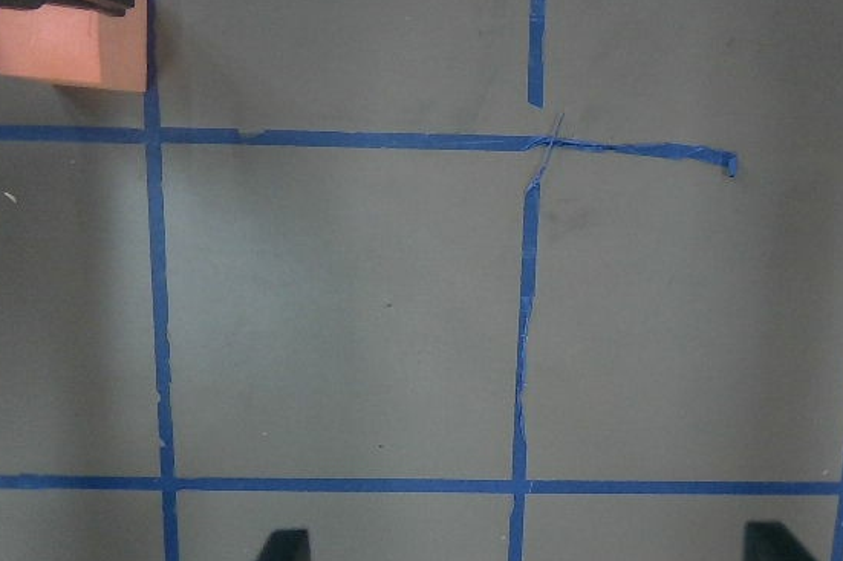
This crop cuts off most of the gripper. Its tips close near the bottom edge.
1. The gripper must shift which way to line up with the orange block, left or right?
Left
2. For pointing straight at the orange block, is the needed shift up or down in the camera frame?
Up
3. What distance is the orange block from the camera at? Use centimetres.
Roughly 38.1 centimetres
